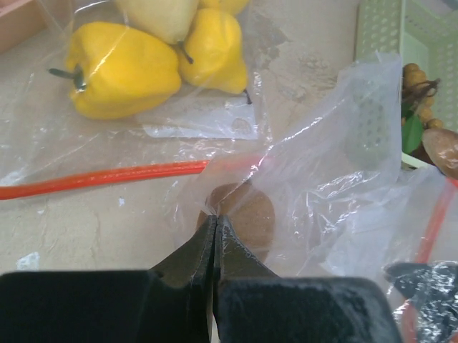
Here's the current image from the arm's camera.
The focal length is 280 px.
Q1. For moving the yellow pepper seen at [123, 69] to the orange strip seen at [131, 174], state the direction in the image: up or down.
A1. down

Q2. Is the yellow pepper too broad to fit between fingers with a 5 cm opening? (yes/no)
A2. yes

